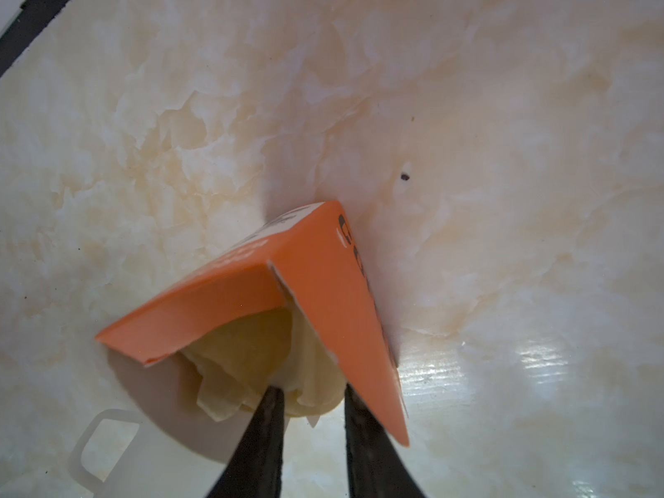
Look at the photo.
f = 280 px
Tell me the distance between the camera and the spot at pixel (470, 179).
Answer: 14.5 cm
So which is further, the spot at pixel (52, 108) or the spot at pixel (591, 408)?
Answer: the spot at pixel (52, 108)
please estimate depth for the spot at pixel (582, 59)
Answer: 12.3 cm
Which of the spot at pixel (25, 460) and the spot at pixel (298, 437) is the camera farther from?
Answer: the spot at pixel (25, 460)
From this vantage point, how far off is the spot at pixel (142, 192)?
Answer: 19.3 cm
